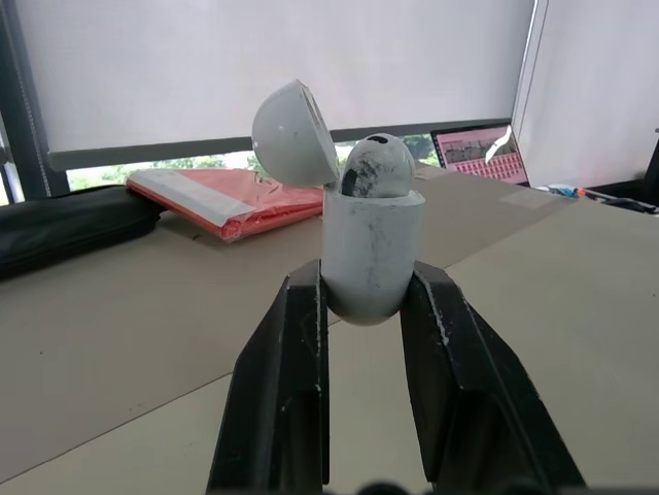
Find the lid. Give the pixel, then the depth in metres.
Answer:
(293, 128), 0.078 metres

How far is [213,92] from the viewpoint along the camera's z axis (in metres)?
0.739

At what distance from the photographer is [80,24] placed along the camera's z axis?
59.5 cm

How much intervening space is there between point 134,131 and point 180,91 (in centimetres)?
10.7

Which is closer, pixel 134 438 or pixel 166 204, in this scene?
pixel 134 438

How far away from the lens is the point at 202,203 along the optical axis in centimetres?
40.8

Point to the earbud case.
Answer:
(373,249)

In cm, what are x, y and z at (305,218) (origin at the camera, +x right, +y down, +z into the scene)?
(-3.0, -3.6, 47.1)

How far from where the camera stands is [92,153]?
2.153ft

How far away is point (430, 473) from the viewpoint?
70 millimetres

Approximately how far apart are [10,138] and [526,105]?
1284 mm

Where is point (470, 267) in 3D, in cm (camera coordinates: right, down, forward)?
(13.2, 1.7, 38.5)

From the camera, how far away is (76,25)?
0.593 meters

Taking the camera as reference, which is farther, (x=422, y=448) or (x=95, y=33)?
(x=95, y=33)

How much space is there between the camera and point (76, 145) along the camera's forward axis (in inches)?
25.31

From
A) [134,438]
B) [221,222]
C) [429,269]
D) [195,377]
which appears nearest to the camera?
[429,269]

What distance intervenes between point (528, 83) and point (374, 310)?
1366 mm

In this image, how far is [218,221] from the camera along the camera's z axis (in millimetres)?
387

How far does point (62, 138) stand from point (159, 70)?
0.621 feet
